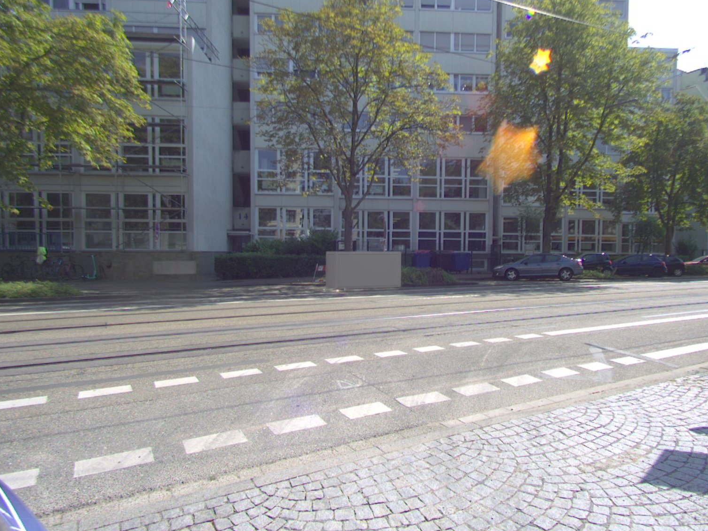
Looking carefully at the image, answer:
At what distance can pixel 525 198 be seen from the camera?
30754mm

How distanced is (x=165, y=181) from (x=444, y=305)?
1754 cm

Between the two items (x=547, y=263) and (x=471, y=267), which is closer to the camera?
(x=547, y=263)

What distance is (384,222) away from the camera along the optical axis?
3297 centimetres

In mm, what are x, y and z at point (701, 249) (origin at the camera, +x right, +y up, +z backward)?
(35209, 1627, -45789)

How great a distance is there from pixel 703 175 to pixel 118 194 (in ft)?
118

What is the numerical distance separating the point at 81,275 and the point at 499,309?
59.8 ft

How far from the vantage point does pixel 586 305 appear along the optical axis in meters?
12.4

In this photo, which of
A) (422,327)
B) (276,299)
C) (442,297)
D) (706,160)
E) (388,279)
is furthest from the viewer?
(706,160)

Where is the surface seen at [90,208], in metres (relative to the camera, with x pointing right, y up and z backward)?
(-13.02, 2.73, -23.82)

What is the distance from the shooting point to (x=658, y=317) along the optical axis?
32.6 feet

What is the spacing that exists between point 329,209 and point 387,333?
24016mm

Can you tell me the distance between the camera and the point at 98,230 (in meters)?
24.1

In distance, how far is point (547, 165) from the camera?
92.5 ft

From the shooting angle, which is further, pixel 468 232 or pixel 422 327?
pixel 468 232

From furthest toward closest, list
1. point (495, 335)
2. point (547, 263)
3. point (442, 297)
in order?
point (547, 263) > point (442, 297) > point (495, 335)

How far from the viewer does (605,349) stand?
684 cm

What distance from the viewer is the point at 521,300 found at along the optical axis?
1351cm

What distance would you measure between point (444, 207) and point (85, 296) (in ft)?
79.5

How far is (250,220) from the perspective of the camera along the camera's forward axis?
31.1m

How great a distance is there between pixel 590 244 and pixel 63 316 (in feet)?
129

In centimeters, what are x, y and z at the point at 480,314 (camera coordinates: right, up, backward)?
(285, -107, -1041)

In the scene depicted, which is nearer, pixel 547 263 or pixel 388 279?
pixel 388 279
